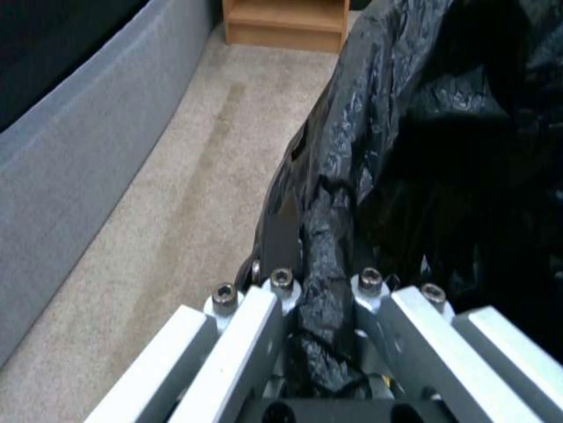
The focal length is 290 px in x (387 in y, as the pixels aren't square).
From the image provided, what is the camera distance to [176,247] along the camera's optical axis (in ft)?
1.714

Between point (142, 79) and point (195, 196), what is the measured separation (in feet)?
0.737

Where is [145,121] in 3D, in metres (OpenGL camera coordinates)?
(-0.300, 0.148, -0.631)

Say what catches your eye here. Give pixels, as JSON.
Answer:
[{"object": "black liner", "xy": [410, 147]}]

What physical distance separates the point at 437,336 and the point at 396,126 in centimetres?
7.9

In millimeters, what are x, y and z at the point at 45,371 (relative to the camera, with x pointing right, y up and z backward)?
(-334, -170, -403)

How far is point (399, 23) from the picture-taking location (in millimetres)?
136

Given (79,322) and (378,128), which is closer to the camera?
(378,128)

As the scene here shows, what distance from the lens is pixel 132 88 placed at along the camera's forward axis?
0.583m

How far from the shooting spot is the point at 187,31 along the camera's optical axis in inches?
31.76

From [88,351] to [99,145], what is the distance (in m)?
0.266

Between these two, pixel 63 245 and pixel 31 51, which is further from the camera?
pixel 63 245

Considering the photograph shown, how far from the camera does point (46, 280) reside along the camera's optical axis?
0.446 meters

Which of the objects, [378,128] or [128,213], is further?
[128,213]

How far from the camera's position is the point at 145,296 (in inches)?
18.47

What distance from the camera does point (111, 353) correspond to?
418 mm

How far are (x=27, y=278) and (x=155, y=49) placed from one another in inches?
16.96

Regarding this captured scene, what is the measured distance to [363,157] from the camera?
126 mm
